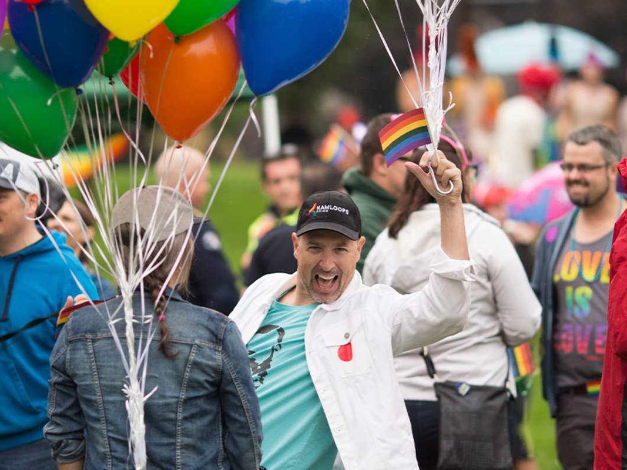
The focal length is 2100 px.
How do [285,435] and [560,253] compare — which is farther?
[560,253]

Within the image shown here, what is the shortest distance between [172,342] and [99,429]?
0.38 m

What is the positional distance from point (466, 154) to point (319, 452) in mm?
3314

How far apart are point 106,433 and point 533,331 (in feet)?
11.4

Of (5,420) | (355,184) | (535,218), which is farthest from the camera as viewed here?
(535,218)

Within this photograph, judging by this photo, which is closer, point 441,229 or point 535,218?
point 441,229

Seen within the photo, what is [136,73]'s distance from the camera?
25.0 ft

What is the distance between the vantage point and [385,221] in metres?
11.1

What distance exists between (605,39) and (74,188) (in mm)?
38966

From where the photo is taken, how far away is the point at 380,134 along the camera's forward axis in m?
7.39

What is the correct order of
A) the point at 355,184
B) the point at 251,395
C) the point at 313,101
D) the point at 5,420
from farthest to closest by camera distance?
1. the point at 313,101
2. the point at 355,184
3. the point at 5,420
4. the point at 251,395

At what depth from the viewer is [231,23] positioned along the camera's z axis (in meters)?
7.66

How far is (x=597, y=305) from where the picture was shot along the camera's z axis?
11076mm

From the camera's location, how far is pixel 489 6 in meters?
66.2

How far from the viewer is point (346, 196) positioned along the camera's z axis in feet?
25.1

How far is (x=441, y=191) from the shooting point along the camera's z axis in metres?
7.06

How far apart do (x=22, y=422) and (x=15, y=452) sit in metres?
0.14

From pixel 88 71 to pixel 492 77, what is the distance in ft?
114

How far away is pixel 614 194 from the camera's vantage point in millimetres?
11474

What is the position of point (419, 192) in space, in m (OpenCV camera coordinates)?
(0.51, -0.20, 9.99)

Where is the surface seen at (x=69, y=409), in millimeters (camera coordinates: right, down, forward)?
(-805, 575, 6935)

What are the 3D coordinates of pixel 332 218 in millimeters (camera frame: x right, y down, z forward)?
(69, -60, 7473)

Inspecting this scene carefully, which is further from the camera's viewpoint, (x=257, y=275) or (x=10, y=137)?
(x=257, y=275)
